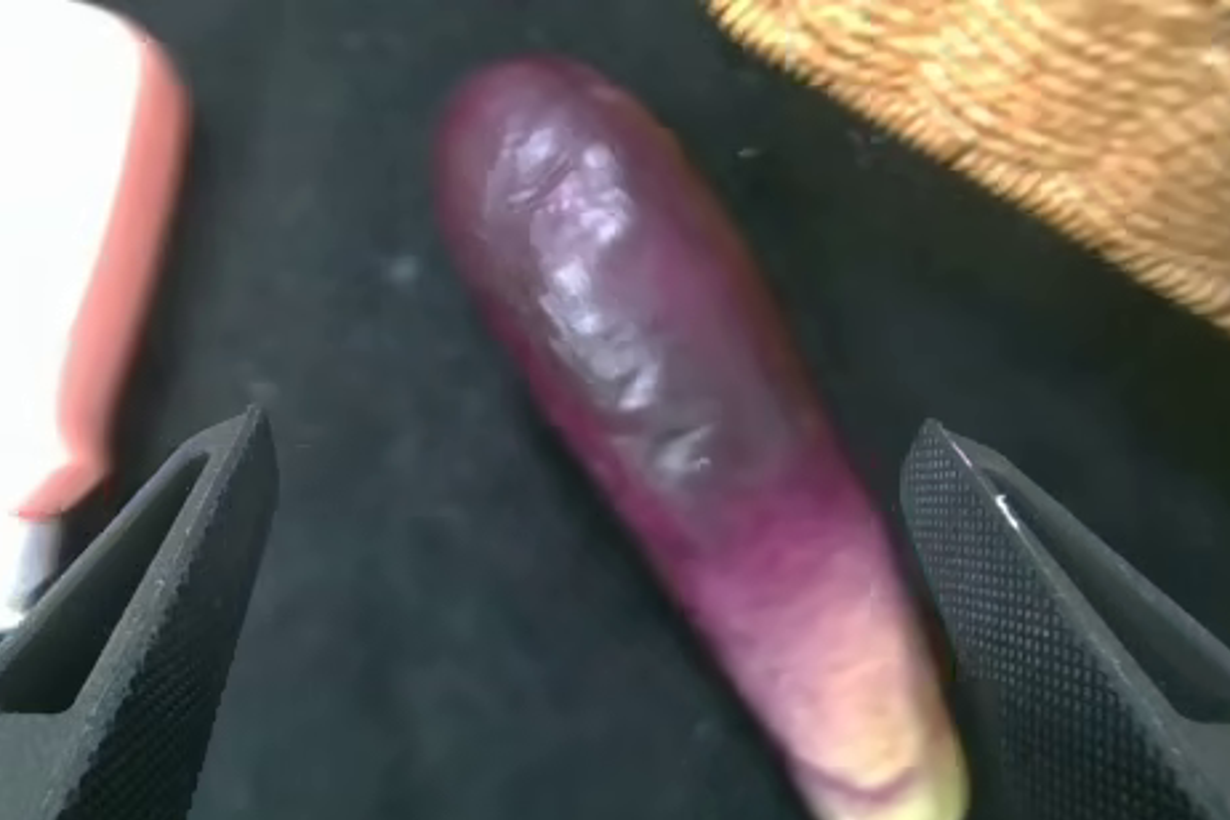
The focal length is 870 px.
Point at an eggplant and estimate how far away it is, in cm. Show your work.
Location: (664, 374)
Edges: (643, 548), (834, 436)
Size in the image = √((834 - 643)² + (548 - 436)²) = 221 px
Physical size ≈ 3.4 cm
Depth = focal length × physical size / size in the image = 870 × 3.4 / 221 = 13.4 cm
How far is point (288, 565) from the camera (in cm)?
17.1
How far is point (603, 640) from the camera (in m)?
0.163
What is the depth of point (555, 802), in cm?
16.3
